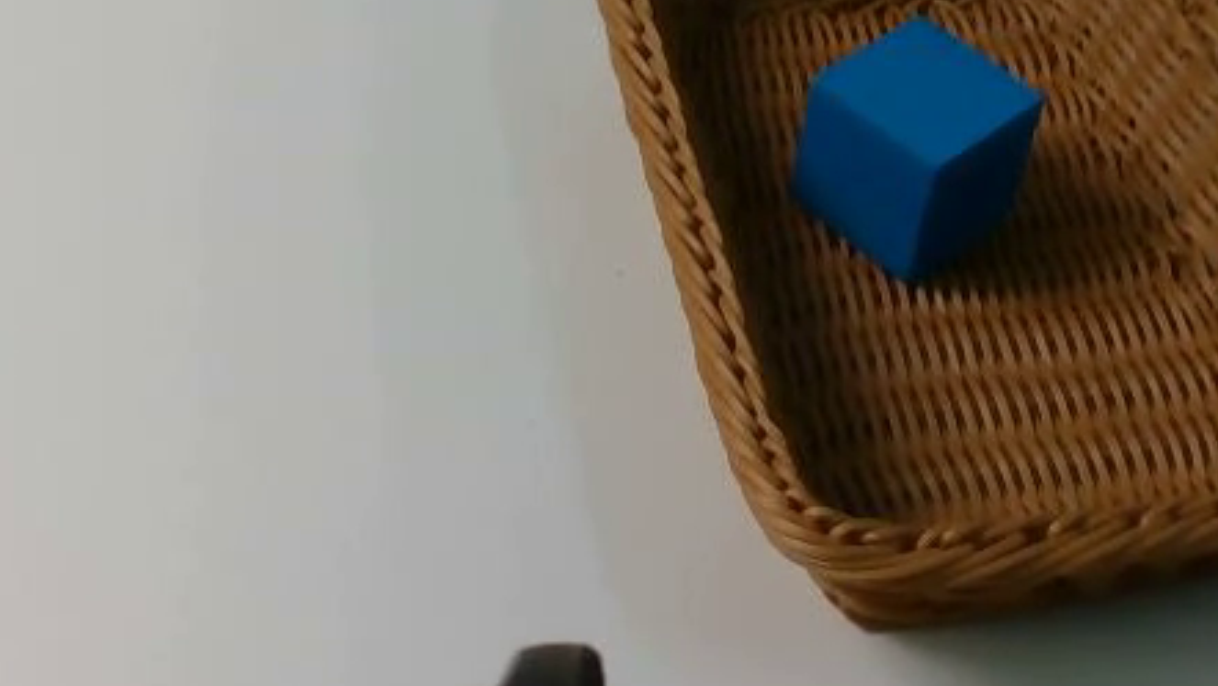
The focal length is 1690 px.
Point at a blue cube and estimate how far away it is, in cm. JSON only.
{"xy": [910, 147], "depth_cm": 48.8}
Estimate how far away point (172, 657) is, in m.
0.436
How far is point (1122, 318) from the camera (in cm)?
51.9
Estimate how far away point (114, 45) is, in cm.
59.1
